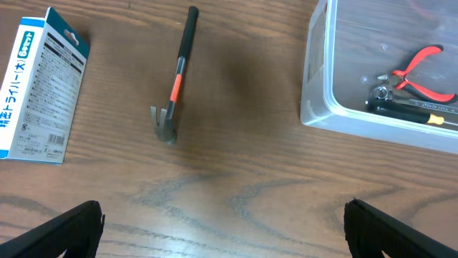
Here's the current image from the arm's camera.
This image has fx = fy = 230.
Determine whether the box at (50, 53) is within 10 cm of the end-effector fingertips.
no
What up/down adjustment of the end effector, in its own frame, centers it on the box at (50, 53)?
up: 4.0 cm
